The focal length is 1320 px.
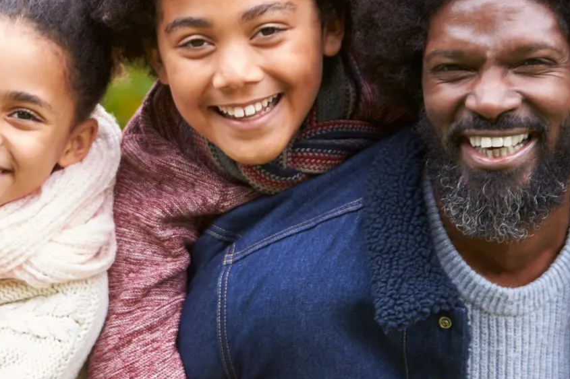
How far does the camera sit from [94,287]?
268 centimetres

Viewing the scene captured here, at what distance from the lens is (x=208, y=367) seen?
8.88 ft

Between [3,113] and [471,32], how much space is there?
3.08ft

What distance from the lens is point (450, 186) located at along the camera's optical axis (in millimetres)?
2593

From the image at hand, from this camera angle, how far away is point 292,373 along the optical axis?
8.73ft

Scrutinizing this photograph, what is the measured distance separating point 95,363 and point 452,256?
2.50 feet

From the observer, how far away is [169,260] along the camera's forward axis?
9.09ft

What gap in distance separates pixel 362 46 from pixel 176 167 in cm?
47

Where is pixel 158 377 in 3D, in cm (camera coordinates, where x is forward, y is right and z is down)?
(267, -26, 38)

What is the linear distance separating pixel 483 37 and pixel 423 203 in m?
0.38

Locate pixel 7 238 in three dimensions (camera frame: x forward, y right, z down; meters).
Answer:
(2.58, -0.55, 0.10)

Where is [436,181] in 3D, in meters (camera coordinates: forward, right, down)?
(2.63, 0.29, -0.02)

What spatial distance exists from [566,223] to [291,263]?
1.87 ft

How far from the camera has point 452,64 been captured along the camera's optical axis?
254 cm

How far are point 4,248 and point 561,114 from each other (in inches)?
43.2

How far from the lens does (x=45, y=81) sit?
2.67 m

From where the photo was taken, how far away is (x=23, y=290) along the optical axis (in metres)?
2.64

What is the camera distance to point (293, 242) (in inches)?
107
